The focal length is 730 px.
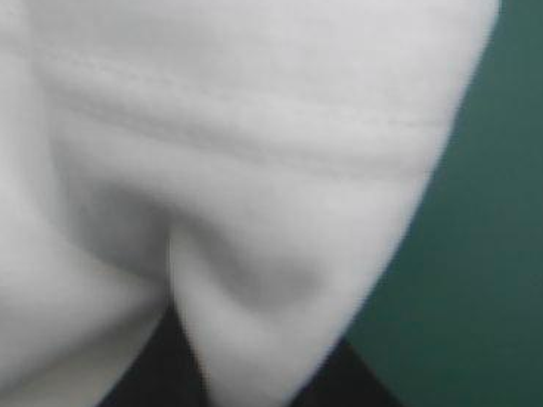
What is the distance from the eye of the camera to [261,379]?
0.305 feet

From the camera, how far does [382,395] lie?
3.43 inches

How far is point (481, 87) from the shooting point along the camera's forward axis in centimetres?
18.5

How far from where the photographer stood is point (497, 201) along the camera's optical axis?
188 millimetres

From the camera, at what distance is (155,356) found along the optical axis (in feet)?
0.312

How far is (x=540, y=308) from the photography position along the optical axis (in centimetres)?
19.2

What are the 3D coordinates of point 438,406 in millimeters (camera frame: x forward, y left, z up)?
(194, -42, -51)

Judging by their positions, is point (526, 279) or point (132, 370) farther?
point (526, 279)

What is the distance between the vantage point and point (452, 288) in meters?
0.191

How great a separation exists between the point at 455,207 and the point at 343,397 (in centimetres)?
11.1

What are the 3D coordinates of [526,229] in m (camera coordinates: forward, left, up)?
(0.189, -0.064, -0.006)

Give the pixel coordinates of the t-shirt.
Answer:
[58,121]

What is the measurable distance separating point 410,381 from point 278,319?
11.0 cm

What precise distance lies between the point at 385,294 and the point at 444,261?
0.056ft

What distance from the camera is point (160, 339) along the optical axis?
99 millimetres

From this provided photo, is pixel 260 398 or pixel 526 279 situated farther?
pixel 526 279

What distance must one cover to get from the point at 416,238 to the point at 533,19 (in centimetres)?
6.2
